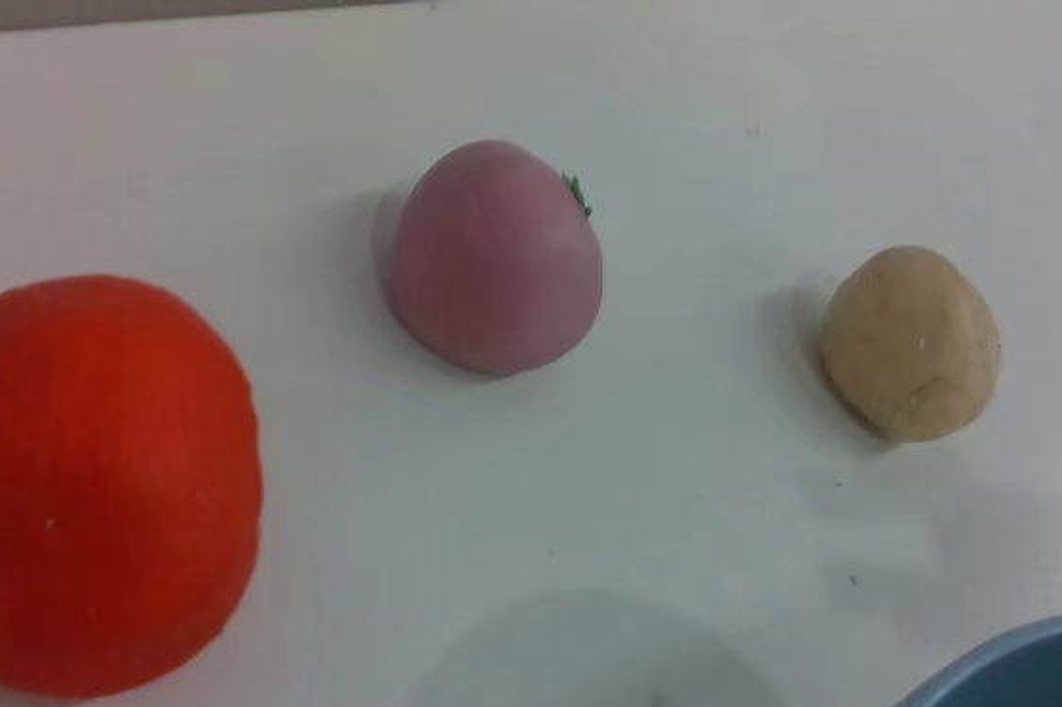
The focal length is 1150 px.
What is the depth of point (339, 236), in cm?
33.5
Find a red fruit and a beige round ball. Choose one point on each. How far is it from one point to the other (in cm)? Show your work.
Red fruit: pixel (61, 485), depth ≈ 20.5 cm
Beige round ball: pixel (910, 343), depth ≈ 37.5 cm
Difference across the image ≈ 22.0 cm
Depth difference = 37.5 - 20.5 = 17.0 cm
Straight-line distance = √(difference across the image² + depth difference²) = √(22.0² + 17.0²) = 27.8 cm
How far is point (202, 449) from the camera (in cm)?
21.9
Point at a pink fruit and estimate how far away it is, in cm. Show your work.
Location: (493, 257)
Opposite edges: (429, 167), (551, 362)
Span in pixels = √((551 - 429)² + (362 - 167)²) = 230 px
True span ≈ 6.4 cm
Depth = focal length · true span / span in pixels = 1150 · 6.4 / 230 = 32.0 cm
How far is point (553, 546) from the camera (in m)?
0.32
